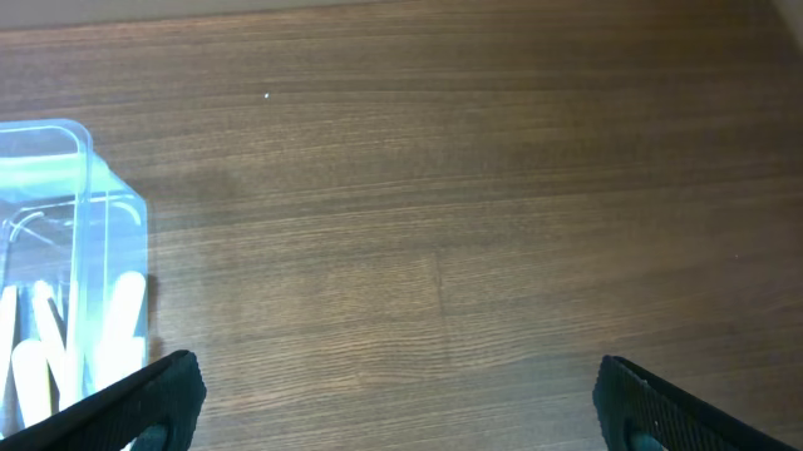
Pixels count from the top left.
Along the approach vector, what's the offset from the TCP to the container @ (73, 323), in inches? No need to be exact. Tell me briefly.
4 inches more.
The container @ (73, 323) sideways from the fingers: how far, in inches? No need to be exact. Tell me briefly.
7 inches to the left, more or less.
